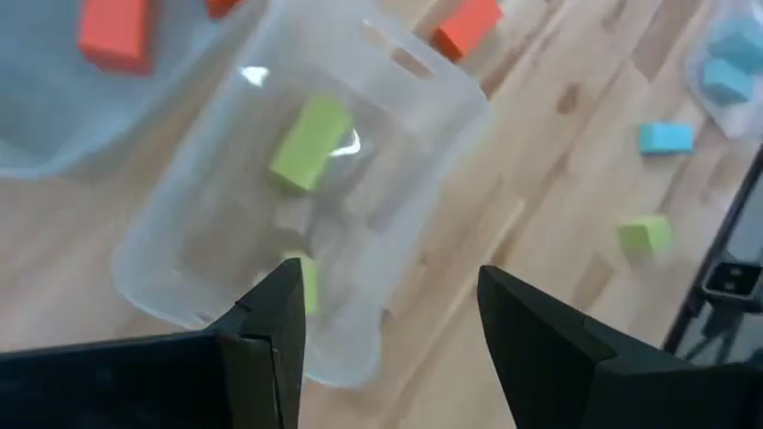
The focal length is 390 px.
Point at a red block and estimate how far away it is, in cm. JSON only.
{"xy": [117, 19], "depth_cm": 21.7}
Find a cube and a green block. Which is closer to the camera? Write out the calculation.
Cube: at (663, 137), depth ≈ 39.0 cm
Green block: at (318, 130), depth ≈ 25.4 cm
Comparison: 25.4 < 39.0
Answer: green block
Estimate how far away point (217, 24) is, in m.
0.263
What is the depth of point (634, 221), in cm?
37.4
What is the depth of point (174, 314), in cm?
24.4
